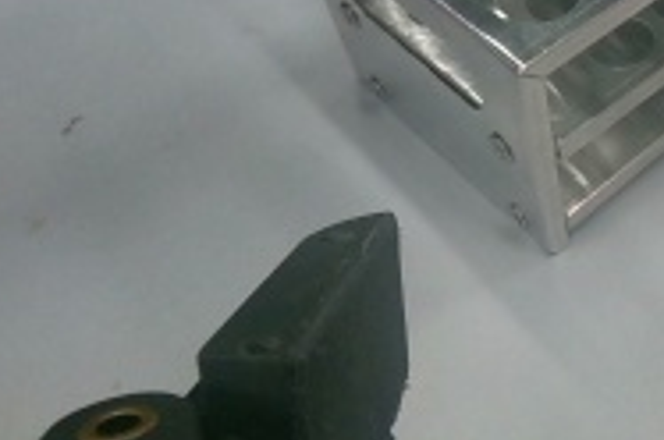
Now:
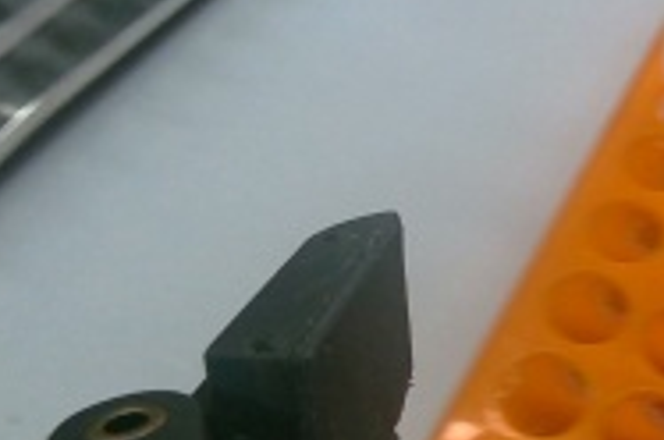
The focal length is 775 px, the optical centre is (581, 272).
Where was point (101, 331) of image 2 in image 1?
out of view
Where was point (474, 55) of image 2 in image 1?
out of view
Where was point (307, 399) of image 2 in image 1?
on the gripper
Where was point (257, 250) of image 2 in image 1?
out of view
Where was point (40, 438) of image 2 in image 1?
out of view
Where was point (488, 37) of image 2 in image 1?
out of view
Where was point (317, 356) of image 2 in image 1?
on the gripper
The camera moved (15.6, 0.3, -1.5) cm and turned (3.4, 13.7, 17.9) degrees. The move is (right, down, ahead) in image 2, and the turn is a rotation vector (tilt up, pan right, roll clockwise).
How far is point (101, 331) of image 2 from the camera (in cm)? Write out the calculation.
Same point in image 1: out of view, so can't triangulate
Depth by eye ≈ 22.5 cm
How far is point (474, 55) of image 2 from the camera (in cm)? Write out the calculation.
Same point in image 1: out of view, so can't triangulate
Depth by eye ≈ 28.7 cm
